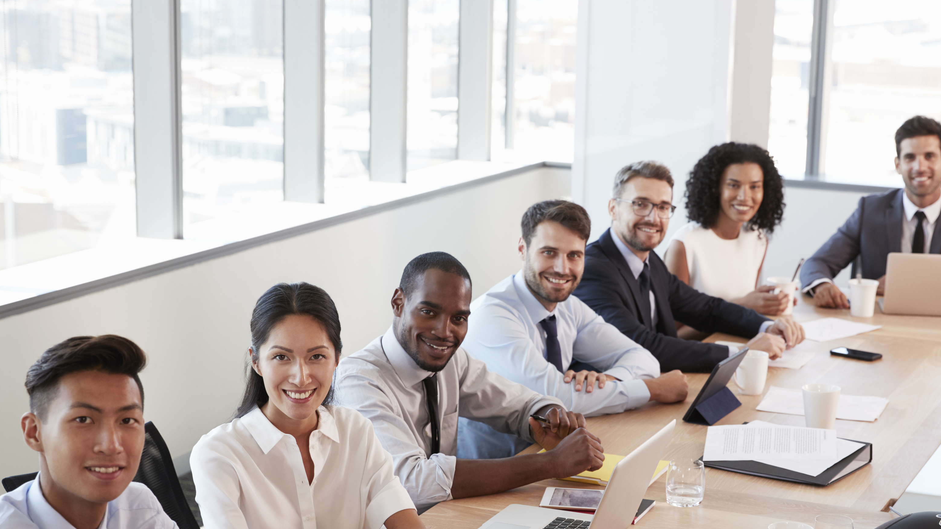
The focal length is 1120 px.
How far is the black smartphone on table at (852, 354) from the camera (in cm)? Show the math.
Opposite edges: (830, 350), (882, 358)
Real size ≈ 16.8 cm
Apparent size = √((882 - 830)² + (358 - 350)²) = 53 px
Distance from the camera = focal length · real size / apparent size = 1120 · 16.8 / 53 = 355.0 cm
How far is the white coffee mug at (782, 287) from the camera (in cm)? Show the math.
Opposite edges: (781, 276), (782, 314)
Real size ≈ 14.1 cm
Apparent size = √((782 - 781)² + (314 - 276)²) = 38 px
Distance from the camera = focal length · real size / apparent size = 1120 · 14.1 / 38 = 415.6 cm
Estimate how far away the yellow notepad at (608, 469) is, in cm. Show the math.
Opposite edges: (566, 478), (669, 462)
Real size ≈ 22.8 cm
Apparent size = √((669 - 566)² + (478 - 462)²) = 104 px
Distance from the camera = focal length · real size / apparent size = 1120 · 22.8 / 104 = 245.5 cm
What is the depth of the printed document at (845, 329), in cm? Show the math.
Opposite edges: (807, 338), (875, 325)
Real size ≈ 24.9 cm
Apparent size = √((875 - 807)² + (338 - 325)²) = 69 px
Distance from the camera = focal length · real size / apparent size = 1120 · 24.9 / 69 = 404.2 cm
